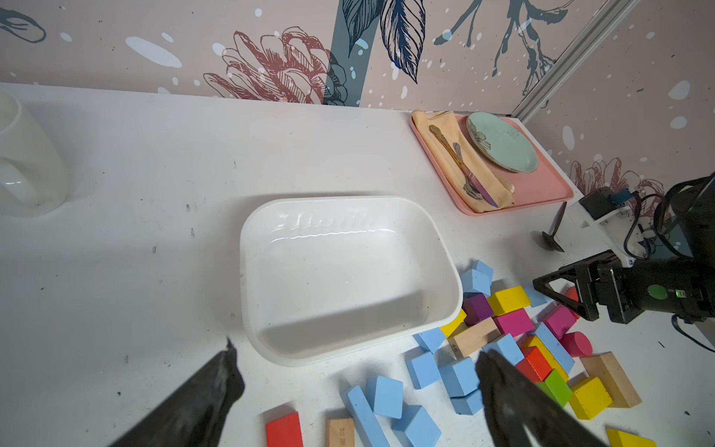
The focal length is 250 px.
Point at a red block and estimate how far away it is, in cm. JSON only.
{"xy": [279, 432], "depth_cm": 22.3}
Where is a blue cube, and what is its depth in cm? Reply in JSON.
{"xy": [383, 388], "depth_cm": 25.2}
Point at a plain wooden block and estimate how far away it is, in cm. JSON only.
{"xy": [601, 365], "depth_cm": 35.3}
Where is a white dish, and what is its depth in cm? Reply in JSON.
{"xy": [351, 278], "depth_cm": 33.3}
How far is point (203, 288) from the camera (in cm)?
27.7
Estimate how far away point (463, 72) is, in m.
0.623
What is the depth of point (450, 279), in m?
0.322
